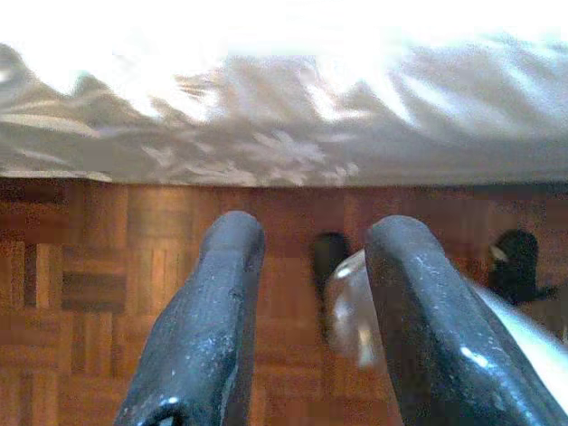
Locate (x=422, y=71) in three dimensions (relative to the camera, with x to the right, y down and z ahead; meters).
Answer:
(0.091, -0.092, 0.232)

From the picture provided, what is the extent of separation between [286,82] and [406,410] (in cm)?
21.5

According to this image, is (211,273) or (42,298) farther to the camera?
(42,298)

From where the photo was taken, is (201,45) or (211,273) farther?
(201,45)

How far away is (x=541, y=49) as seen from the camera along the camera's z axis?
0.736 feet

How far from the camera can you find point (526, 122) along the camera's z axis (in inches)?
9.59

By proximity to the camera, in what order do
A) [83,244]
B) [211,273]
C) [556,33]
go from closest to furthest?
[211,273]
[556,33]
[83,244]

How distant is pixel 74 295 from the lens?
2.392 feet

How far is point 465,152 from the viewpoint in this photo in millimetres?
267

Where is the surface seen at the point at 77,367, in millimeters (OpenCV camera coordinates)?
(-434, 325, 748)

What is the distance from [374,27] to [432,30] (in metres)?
0.037

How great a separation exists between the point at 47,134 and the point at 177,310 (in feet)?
0.944

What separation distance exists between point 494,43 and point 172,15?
0.700 feet

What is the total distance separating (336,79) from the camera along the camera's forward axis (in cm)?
23.9

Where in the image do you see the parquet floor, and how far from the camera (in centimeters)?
(77, 287), 72.6 centimeters

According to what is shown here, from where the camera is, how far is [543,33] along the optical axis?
22.2cm

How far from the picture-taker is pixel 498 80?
23.1 cm

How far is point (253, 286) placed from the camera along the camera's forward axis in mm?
75
